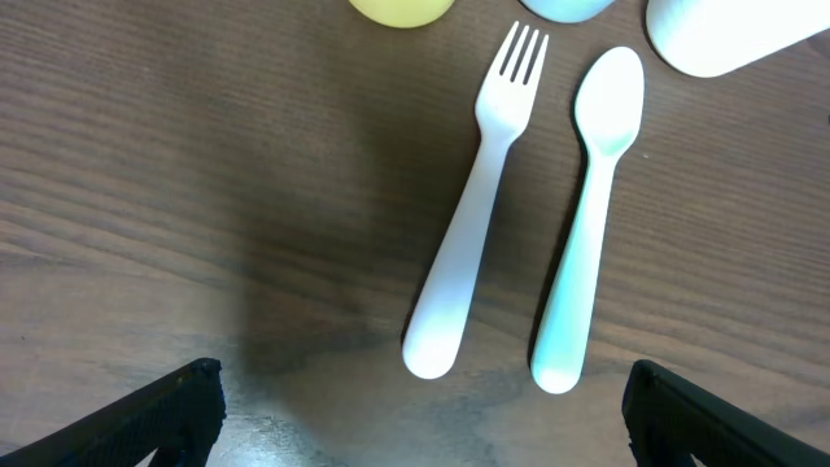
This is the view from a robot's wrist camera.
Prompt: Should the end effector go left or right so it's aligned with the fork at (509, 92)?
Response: Looks like right.

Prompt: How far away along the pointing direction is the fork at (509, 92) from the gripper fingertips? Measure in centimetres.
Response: About 13.1 centimetres along the axis.

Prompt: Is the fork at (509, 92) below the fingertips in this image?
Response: No.

